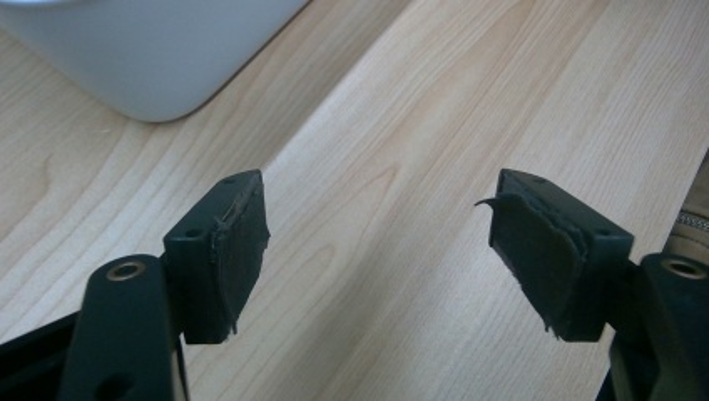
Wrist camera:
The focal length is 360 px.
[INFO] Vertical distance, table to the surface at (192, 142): 0.0 cm
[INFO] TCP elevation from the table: 6.2 cm
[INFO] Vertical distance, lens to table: 16.3 cm
